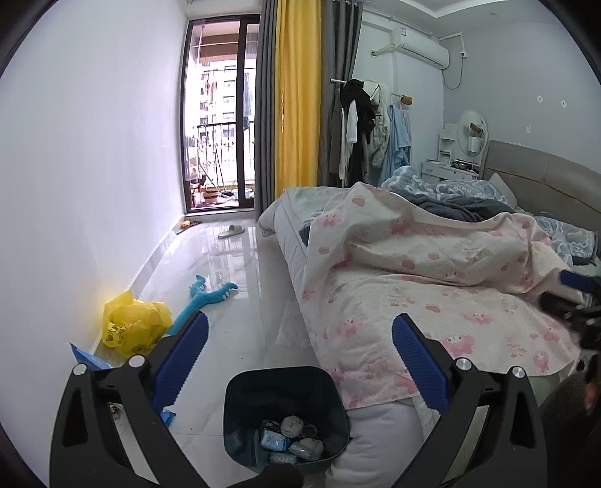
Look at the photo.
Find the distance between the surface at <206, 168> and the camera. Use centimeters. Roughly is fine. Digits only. 292
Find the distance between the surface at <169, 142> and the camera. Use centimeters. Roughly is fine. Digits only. 162
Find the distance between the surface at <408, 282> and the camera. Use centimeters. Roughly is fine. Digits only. 45
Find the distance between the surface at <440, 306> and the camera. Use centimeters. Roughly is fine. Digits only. 37
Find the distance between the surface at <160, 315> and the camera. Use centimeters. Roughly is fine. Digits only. 81
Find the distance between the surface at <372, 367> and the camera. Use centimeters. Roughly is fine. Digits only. 32
